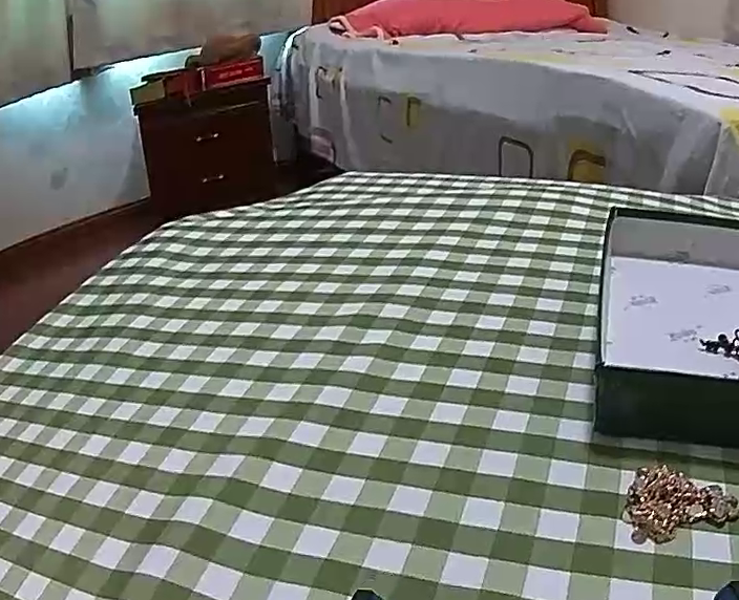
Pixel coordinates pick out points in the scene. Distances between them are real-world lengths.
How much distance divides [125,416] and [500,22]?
6.949 ft

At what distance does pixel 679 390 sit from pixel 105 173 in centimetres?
251.1

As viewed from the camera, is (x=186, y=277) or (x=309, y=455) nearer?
(x=309, y=455)

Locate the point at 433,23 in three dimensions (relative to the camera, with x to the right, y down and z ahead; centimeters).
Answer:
(15.7, -94.6, 205.4)

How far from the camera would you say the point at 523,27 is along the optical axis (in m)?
2.122

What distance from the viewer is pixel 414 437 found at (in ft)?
0.905

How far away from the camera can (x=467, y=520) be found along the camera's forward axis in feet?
0.742

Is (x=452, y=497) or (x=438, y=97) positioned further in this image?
(x=438, y=97)

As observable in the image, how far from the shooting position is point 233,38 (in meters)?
2.146

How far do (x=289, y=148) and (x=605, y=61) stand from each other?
1.638 meters

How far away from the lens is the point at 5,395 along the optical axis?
37.0 cm

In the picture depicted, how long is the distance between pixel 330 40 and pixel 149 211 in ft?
3.238

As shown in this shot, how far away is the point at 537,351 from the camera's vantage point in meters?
0.325

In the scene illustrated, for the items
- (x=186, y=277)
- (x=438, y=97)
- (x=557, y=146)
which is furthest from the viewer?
(x=438, y=97)

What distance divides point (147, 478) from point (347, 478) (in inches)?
3.83

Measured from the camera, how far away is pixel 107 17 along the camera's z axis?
2.048 meters

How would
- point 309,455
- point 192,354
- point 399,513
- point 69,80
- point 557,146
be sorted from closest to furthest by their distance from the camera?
point 399,513
point 309,455
point 192,354
point 557,146
point 69,80

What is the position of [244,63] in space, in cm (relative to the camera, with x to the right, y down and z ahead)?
(-47.0, -82.3, 211.5)

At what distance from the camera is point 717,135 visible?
0.619 meters

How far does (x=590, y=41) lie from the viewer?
1.766 m

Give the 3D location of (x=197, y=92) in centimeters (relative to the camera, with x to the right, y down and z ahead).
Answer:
(-60.6, -70.7, 205.7)

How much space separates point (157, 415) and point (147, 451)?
0.095 ft

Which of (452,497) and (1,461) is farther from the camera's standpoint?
(1,461)
